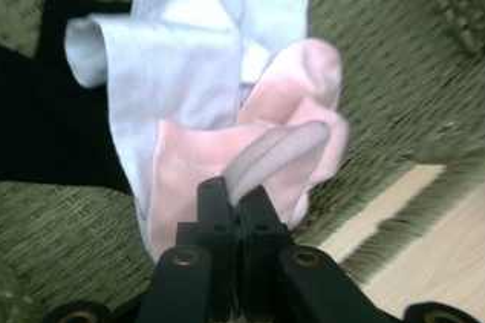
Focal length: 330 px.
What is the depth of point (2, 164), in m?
0.199
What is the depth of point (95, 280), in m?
0.220
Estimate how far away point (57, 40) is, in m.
0.199
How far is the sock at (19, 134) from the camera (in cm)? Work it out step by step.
Real size ≈ 7.4 cm
Endpoints: (15, 180), (27, 58)
Size in the image = sqrt((27 - 15)^2 + (180 - 58)^2) = 123 px
Distance = focal length * real size / size in the image = 330 * 7.4 / 123 = 19.9 cm
